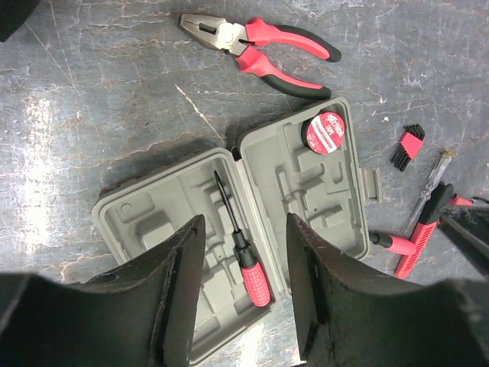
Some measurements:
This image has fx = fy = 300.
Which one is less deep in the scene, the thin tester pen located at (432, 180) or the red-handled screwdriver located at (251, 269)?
the red-handled screwdriver
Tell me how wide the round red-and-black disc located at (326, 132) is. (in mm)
47 mm
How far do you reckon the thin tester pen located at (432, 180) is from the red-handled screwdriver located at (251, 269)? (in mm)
304 mm
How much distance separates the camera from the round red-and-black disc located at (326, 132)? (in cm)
29.9 cm
